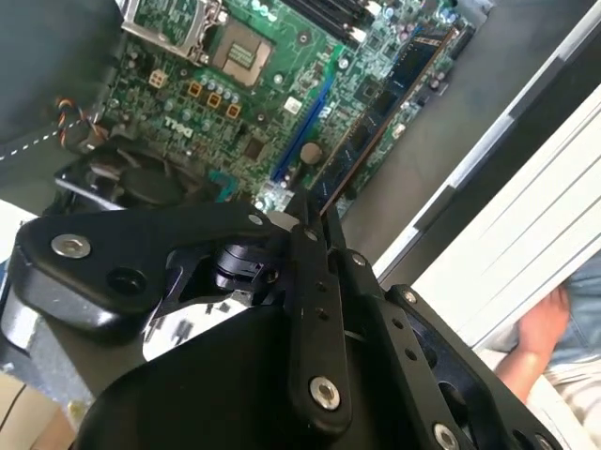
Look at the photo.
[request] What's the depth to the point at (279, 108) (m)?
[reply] Depth: 0.335 m.
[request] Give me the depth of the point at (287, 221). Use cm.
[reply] That's 12.9 cm.
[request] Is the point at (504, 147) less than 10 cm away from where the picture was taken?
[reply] No
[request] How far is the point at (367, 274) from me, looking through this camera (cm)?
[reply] About 11.7 cm.
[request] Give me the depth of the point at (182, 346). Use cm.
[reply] Somewhere near 6.9 cm.
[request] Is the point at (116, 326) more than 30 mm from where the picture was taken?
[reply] Yes
